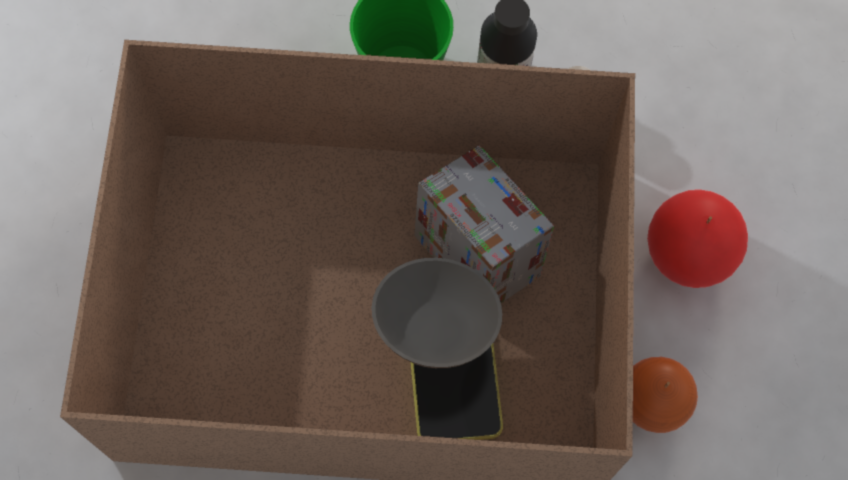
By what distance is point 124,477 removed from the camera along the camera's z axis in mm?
1025

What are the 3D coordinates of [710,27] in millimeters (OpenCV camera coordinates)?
(271, -201, 1182)

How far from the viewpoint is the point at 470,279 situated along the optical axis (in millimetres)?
1012

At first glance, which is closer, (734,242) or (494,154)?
(734,242)

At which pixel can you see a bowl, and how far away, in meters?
(436, 312), 1.014 meters

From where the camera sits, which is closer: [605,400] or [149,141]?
[605,400]

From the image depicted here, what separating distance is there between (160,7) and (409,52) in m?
0.241

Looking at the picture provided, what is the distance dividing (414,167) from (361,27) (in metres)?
0.133

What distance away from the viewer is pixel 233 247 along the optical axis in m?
1.094

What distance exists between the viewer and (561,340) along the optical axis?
3.507 feet

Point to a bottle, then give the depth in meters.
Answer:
[508, 35], 1.059 meters

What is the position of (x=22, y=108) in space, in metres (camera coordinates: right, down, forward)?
(-0.367, -0.120, 1.141)

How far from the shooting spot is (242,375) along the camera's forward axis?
1054mm

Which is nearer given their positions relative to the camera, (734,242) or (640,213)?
(734,242)

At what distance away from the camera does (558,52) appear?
1170 millimetres

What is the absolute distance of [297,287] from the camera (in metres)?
1.082

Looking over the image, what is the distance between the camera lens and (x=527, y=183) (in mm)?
1119

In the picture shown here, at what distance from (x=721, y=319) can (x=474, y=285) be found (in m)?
0.230

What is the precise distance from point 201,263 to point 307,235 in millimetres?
95
